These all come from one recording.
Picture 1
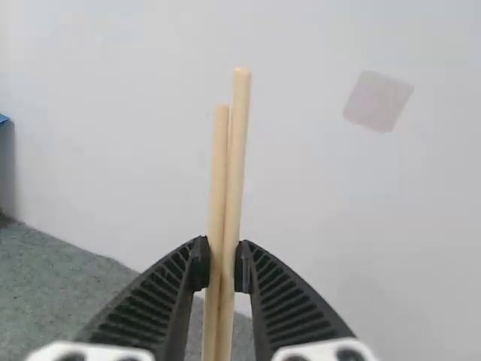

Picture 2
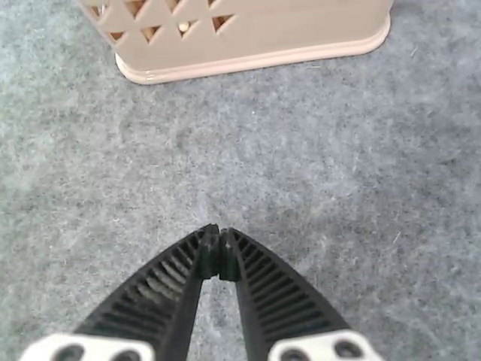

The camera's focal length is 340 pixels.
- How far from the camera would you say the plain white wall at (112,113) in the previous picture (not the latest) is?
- About 18.4 in.
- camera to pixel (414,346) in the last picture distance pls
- 5.5 in.
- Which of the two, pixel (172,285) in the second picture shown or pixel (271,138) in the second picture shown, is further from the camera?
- Pixel (271,138) in the second picture shown is further away.
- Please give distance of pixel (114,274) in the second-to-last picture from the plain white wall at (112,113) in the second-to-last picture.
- Just about 10.0 in.
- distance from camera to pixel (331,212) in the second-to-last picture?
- 16.6 in or so.
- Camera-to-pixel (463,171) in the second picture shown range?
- It's 6.2 in away.
